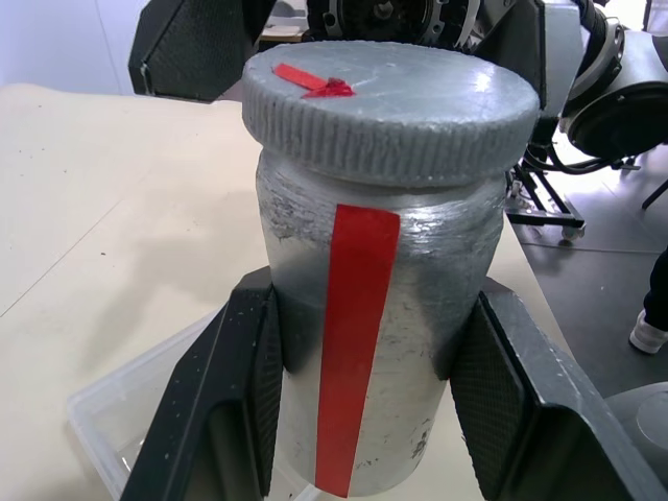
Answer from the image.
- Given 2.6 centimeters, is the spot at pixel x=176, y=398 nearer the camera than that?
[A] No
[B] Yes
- A
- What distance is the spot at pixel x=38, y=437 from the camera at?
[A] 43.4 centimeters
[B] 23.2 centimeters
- B
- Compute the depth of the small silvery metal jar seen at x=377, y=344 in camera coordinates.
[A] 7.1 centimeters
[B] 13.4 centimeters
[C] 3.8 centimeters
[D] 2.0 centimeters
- A
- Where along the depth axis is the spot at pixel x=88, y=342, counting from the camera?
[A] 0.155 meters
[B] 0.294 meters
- B
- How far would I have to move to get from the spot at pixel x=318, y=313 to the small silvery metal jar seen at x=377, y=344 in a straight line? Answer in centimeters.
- 1.1 centimeters
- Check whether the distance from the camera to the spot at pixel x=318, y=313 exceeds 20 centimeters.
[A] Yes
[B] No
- B
